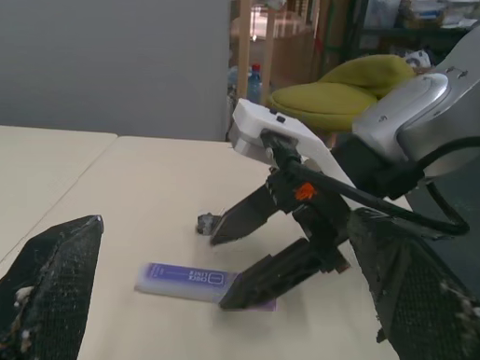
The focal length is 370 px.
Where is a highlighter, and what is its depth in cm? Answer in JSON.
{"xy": [179, 277], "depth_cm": 30.6}
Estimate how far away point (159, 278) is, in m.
0.31
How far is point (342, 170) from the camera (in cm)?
22.1
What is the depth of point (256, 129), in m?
0.21
